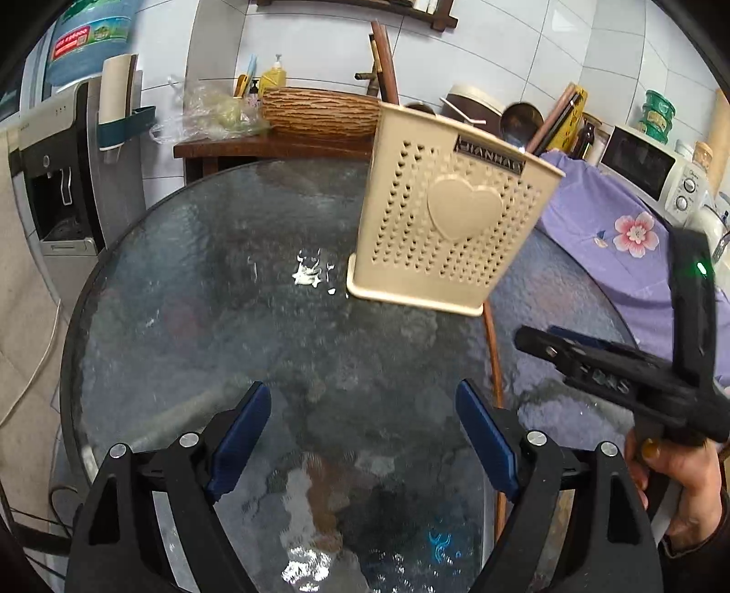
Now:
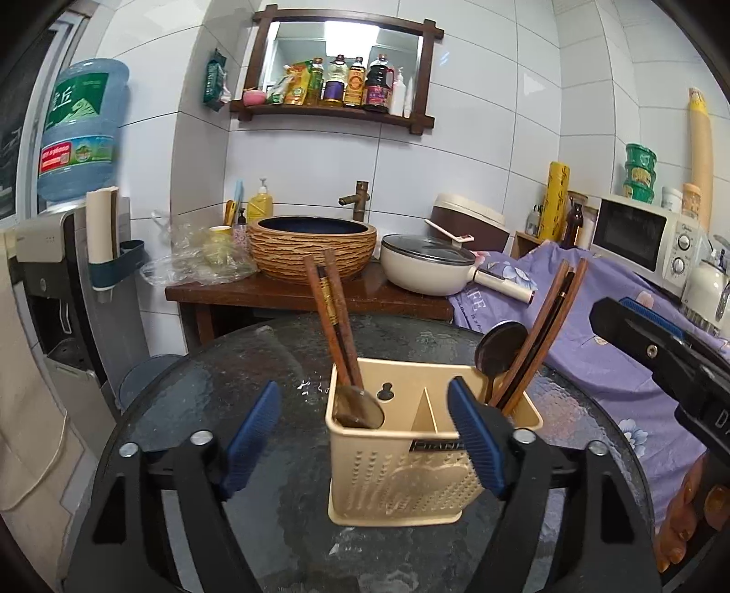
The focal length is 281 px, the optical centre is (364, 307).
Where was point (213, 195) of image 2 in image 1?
[226, 70]
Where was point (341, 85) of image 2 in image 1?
out of view
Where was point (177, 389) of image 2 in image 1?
[188, 201]
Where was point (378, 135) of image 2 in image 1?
[399, 26]
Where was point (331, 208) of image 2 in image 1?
[344, 84]
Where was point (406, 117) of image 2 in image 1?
[430, 13]
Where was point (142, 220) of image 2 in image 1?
[154, 88]
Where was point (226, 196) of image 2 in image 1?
[238, 72]
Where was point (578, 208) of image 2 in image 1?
[590, 127]
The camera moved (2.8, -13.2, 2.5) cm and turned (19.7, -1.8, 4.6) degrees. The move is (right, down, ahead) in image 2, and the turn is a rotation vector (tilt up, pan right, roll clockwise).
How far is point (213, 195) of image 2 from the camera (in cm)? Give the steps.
Match in image 1: (226, 70)
Lens distortion: too large to triangulate
Estimated depth ≈ 86.5 cm
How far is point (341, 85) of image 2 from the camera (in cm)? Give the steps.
Match in image 1: out of view, so can't triangulate
Estimated depth ≈ 76.0 cm
